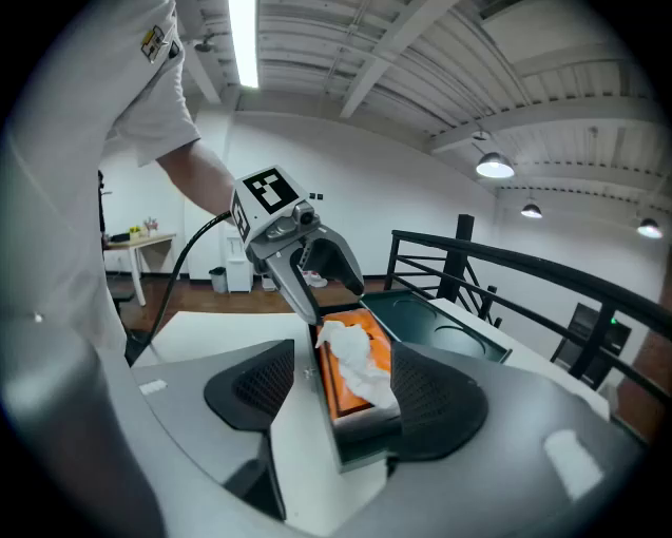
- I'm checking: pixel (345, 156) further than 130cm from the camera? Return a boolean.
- True
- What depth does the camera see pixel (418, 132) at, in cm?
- Approx. 227.5cm
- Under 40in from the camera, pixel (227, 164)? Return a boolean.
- False
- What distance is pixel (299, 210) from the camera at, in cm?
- Approx. 18.0cm
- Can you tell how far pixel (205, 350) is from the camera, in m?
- Approx. 0.209m
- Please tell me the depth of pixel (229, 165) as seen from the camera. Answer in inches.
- Approx. 71.1in
